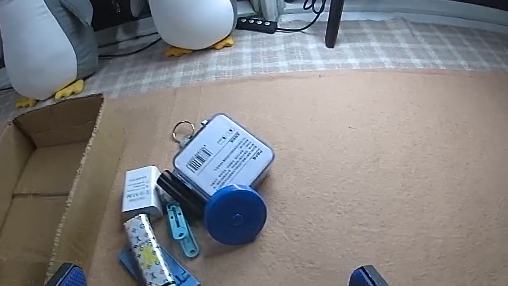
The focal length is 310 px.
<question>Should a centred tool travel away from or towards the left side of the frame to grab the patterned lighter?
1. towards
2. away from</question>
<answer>1.</answer>
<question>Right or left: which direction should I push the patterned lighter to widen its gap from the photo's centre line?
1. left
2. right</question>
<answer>1.</answer>
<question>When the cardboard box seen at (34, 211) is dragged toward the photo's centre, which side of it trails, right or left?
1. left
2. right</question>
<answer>1.</answer>
